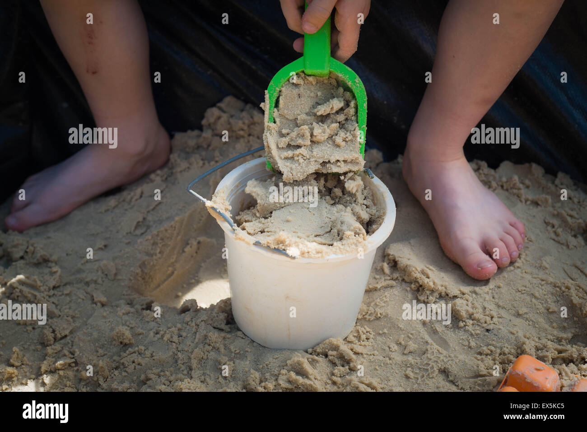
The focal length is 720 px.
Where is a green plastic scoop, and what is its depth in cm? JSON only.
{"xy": [321, 68], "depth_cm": 61.9}
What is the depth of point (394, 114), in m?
0.797
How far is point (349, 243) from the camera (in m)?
0.565
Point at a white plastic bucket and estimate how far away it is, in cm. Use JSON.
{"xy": [295, 283], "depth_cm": 58.2}
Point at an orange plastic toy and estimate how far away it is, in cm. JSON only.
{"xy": [531, 376], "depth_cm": 55.9}
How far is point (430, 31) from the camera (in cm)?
75.0
